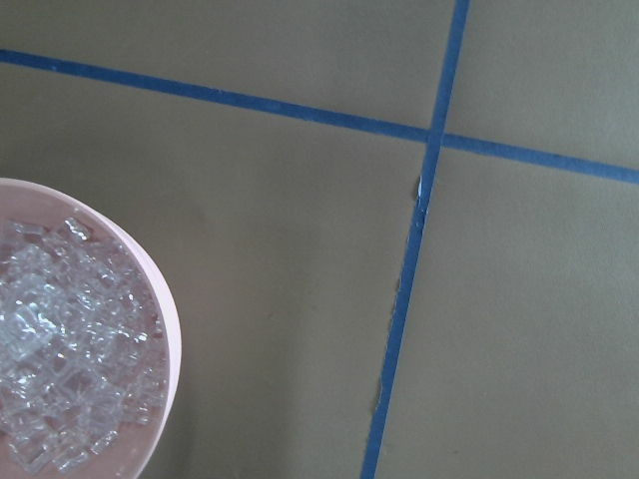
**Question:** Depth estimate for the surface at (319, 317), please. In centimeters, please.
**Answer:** ~33.9 centimeters

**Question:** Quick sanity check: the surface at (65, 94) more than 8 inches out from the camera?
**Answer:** yep

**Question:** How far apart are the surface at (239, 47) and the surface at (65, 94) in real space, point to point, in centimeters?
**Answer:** ~13.6 centimeters

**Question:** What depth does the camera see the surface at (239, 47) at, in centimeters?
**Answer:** ~34.2 centimeters

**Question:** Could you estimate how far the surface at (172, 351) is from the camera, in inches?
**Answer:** ~10.4 inches

